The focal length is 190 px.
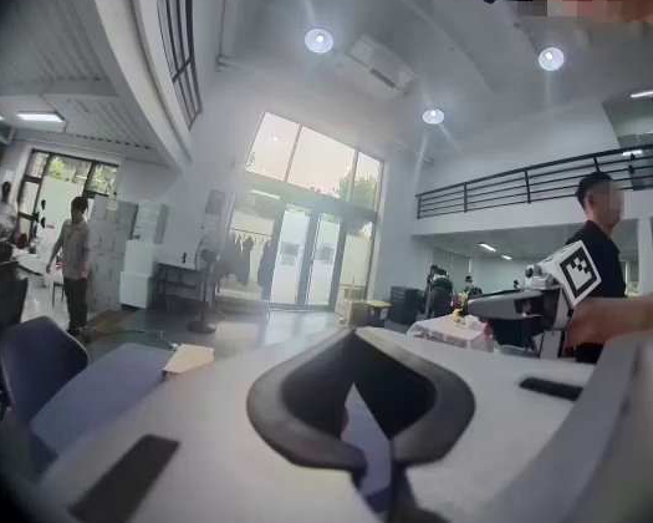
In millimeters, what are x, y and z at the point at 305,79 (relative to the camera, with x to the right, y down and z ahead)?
(-613, -4003, 3050)

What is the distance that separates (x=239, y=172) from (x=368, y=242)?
3.44 metres

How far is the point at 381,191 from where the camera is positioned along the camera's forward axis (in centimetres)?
484.8

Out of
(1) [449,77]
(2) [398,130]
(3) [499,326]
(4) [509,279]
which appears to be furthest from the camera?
(4) [509,279]

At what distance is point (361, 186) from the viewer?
4668 millimetres

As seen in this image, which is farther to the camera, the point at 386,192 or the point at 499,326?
the point at 386,192

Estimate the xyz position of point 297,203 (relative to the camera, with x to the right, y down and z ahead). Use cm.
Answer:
(-64.9, -126.4, 400.4)

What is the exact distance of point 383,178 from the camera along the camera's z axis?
4.80 metres

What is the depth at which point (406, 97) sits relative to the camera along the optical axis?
10.758 feet

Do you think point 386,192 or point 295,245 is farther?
point 386,192

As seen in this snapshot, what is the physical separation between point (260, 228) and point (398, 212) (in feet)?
12.01

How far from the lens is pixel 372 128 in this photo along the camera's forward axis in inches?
152.79

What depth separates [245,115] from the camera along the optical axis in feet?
10.03

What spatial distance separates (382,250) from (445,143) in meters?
3.85

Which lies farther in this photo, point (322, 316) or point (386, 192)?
point (386, 192)

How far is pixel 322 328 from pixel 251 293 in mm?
1574

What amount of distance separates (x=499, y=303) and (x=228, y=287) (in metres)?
4.01

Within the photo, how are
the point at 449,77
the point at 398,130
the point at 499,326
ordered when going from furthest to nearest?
1. the point at 398,130
2. the point at 449,77
3. the point at 499,326

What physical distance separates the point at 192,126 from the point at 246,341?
12.468ft

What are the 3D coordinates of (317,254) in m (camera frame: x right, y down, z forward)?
(-0.203, -0.155, 4.306)

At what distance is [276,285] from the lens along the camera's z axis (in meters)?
3.98

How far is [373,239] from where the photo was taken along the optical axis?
4.88 meters

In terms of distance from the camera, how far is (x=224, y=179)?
3089 mm
